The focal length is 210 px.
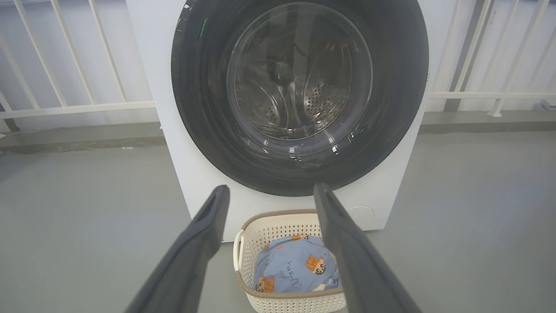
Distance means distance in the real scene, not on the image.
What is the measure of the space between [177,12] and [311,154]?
0.375m

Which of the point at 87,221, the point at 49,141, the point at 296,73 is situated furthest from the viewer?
the point at 49,141

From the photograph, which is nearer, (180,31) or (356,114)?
(180,31)

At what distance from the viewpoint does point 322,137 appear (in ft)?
1.679

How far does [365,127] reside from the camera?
0.460m

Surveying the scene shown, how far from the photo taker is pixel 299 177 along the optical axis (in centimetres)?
48.9

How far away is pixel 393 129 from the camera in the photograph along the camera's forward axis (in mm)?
443

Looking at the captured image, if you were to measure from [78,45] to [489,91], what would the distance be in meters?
2.379

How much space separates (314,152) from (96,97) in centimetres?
129.8

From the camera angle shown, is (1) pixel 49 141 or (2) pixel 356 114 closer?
(2) pixel 356 114

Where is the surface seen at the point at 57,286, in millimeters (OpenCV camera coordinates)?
(-578, 354, 525)

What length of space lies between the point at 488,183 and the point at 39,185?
1962 millimetres

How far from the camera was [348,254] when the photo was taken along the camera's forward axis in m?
0.070

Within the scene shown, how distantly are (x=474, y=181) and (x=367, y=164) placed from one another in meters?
0.765

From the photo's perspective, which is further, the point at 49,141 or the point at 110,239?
the point at 49,141

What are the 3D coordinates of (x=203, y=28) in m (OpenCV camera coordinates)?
(-0.120, -0.201, 0.347)

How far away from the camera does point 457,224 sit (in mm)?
685

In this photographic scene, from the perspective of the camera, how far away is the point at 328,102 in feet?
1.624

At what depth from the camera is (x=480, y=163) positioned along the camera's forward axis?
1.006m

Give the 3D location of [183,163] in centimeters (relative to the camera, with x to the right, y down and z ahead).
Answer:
(-21.2, 2.8, 48.7)

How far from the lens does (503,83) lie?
129.4 cm

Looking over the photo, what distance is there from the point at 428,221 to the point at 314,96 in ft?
1.937

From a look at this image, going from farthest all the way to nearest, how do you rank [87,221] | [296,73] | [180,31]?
[87,221], [296,73], [180,31]
